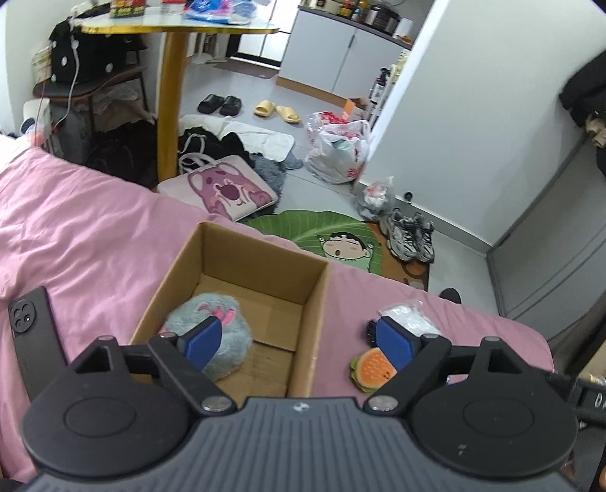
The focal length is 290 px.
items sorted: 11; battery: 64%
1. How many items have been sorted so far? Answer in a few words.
11 items
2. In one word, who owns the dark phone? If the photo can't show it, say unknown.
Unknown
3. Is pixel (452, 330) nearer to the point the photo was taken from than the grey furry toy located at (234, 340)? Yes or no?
no
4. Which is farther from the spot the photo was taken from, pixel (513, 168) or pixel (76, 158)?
pixel (513, 168)
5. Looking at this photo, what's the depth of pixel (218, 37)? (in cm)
about 215 cm
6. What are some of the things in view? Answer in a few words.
Bed, cardboard box, furry toy, phone, shoes, plastic bags, table
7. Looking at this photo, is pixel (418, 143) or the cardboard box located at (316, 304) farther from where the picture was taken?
pixel (418, 143)
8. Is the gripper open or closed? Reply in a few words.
The gripper is open
